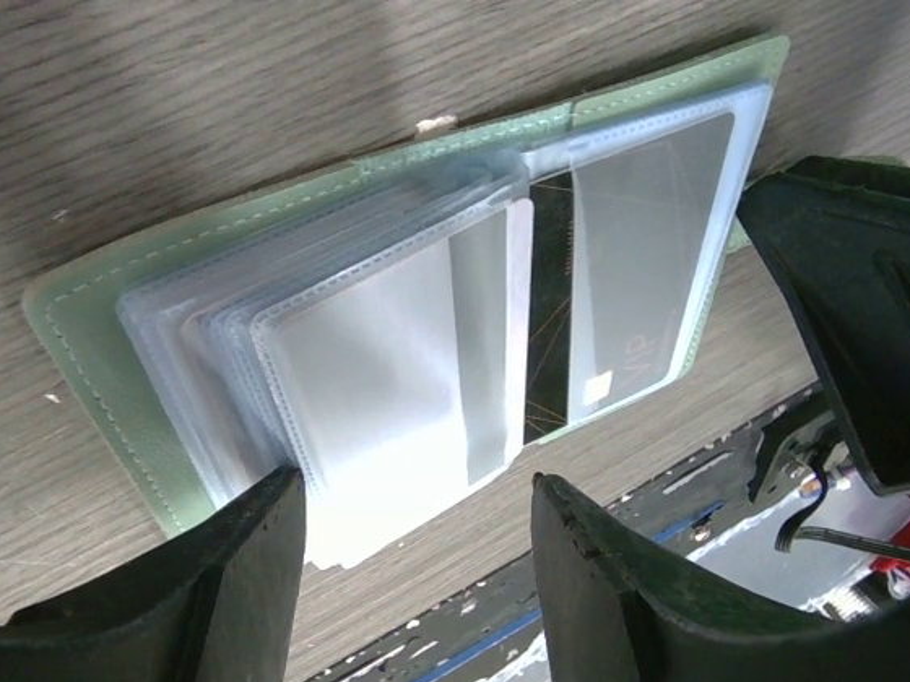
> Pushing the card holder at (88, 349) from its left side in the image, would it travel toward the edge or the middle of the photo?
the middle
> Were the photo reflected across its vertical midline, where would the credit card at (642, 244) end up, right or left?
left
